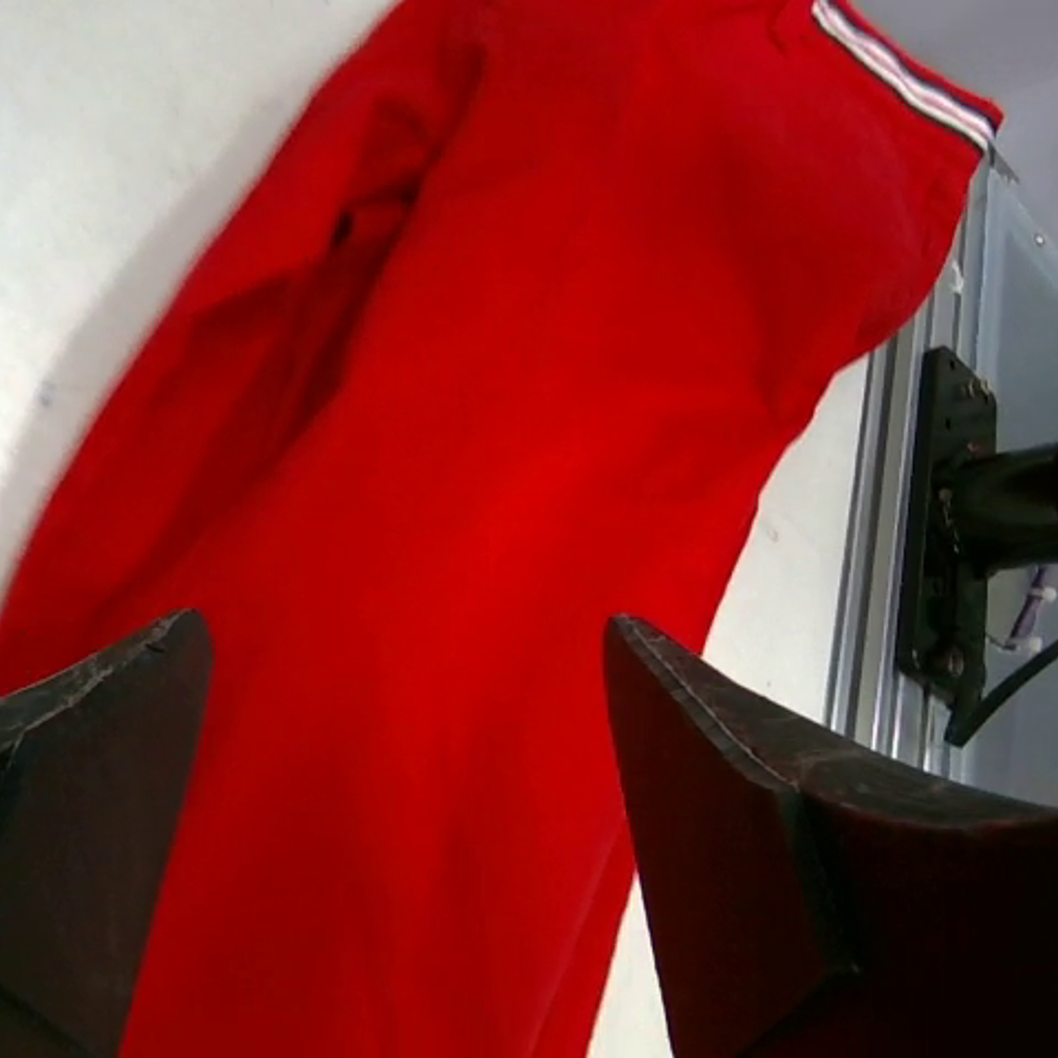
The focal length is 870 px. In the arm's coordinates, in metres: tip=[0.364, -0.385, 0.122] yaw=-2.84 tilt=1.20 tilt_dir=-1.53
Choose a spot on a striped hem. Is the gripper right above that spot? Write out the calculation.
Striped hem: at (931, 98)
Spot straight below the gripper: (224, 669)
Offset right in the image ≈ 0.318 m
Offset up in the image ≈ 0.291 m
Image right, in the arm's axes = (cos(yaw), sin(yaw)) = (cos(-2.84), sin(-2.84)) = (-0.955, -0.297)
Image up, in the arm's axes = (-sin(yaw), cos(yaw)) = (0.297, -0.955)
Move = offset right * image right + offset up * image up = 0.318 * (-0.955, -0.297) + 0.291 * (0.297, -0.955) = (-0.217, -0.372) m
New position = tip + move = (0.364, -0.385) + (-0.217, -0.372) = (0.147, -0.757) m
Distance to move = sqrt((-0.217)^2 + (-0.372)^2) = 0.431 m
Lined up (within 0.02 m)? 0.431 >= 0.02, so no
